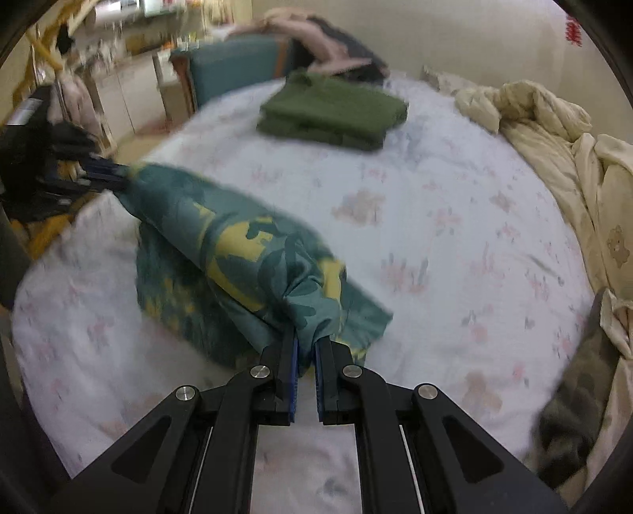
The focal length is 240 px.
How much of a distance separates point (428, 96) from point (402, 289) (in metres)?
0.988

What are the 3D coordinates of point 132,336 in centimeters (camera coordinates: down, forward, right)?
(7.1, 18.2, -16.7)

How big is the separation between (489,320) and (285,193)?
0.927 ft

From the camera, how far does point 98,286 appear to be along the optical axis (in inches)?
8.35

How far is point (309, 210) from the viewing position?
290 mm

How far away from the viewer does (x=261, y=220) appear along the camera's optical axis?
0.152m

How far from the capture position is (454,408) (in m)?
0.054

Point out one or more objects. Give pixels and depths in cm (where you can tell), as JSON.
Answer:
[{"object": "crumpled cream duvet", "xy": [562, 135]}, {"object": "dark garment", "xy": [574, 411]}, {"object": "folded olive-green garment", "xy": [332, 107], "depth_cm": 38.5}, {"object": "pants", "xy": [245, 241], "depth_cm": 13.1}, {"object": "sheet", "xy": [435, 237], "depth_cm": 25.5}]

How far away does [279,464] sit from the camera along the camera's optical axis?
0.418ft

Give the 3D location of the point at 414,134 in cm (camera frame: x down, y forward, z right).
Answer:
(-27.0, 42.6, 22.7)

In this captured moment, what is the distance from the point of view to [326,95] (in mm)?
402

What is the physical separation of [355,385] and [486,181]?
450 mm

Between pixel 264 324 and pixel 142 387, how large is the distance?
0.465 ft

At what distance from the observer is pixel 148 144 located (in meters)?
1.567

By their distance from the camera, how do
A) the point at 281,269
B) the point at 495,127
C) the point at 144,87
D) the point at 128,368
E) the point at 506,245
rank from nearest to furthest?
the point at 281,269
the point at 128,368
the point at 506,245
the point at 495,127
the point at 144,87

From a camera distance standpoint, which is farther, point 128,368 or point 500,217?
point 500,217

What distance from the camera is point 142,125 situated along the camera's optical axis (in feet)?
5.876

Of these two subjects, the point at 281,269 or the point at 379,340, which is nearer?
the point at 281,269
